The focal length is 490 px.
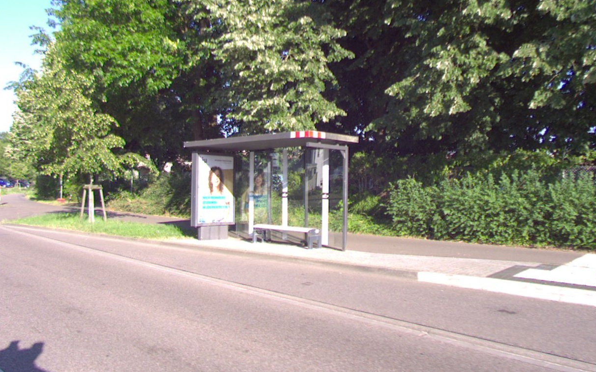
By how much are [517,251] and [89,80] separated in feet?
40.7

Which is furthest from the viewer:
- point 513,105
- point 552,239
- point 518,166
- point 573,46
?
point 513,105

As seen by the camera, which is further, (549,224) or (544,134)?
(544,134)

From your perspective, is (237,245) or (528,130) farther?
(528,130)

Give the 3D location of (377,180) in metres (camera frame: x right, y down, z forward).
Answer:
(2.91, -0.22, 18.16)

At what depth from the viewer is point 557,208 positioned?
10.8 metres

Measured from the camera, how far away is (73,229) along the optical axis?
15.3 m

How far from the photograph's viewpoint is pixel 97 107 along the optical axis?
16221 millimetres

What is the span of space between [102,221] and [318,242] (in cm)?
1006

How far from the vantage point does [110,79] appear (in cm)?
1683

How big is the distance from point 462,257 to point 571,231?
275cm

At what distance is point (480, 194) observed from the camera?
12049 mm

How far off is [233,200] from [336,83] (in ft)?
17.5

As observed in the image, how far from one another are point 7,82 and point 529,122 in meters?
15.2

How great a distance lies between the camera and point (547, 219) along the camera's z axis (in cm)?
1058

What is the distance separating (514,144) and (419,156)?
2615 mm

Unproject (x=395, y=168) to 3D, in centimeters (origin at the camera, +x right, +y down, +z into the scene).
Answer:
(300, -54, 1516)

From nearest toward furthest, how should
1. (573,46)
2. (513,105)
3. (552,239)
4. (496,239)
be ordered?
(573,46) → (552,239) → (496,239) → (513,105)

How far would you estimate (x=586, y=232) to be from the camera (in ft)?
33.6

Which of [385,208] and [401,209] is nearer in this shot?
[401,209]

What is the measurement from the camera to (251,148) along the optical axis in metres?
12.5

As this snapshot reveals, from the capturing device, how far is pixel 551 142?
12920mm

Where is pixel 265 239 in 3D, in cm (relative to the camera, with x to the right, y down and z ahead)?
(-83, 130, 1234)
